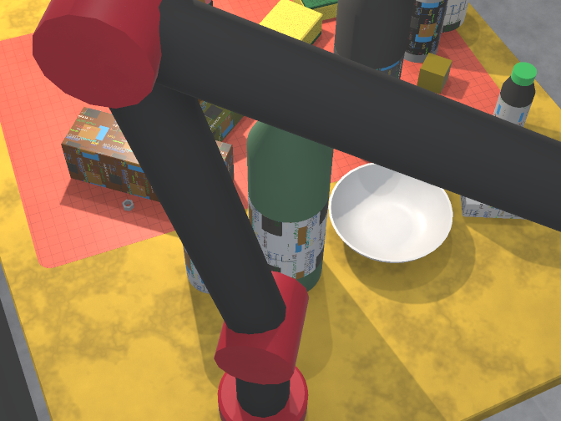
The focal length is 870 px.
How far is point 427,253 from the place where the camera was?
1.037m

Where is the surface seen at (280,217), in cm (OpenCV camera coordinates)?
(0.0, 0.7, 91.3)

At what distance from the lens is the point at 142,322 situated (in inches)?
40.21

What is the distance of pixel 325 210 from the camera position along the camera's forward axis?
94.6 centimetres

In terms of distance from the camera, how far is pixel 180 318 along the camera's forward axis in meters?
1.025

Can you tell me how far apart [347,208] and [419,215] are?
0.301 feet

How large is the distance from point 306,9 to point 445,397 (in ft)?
2.001

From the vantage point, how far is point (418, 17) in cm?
121.3

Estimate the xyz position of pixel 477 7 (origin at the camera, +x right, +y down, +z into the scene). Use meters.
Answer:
(0.541, -0.557, 2.395)

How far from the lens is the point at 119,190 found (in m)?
1.131

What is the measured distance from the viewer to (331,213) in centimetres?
106.9

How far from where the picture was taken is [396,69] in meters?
1.072

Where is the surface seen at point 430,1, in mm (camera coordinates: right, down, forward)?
(203, -284, 1186)

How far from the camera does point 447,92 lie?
124.5 cm

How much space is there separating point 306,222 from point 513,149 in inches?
15.35

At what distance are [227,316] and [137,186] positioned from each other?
39.9 cm

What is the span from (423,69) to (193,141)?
696mm

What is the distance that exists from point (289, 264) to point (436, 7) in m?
0.449
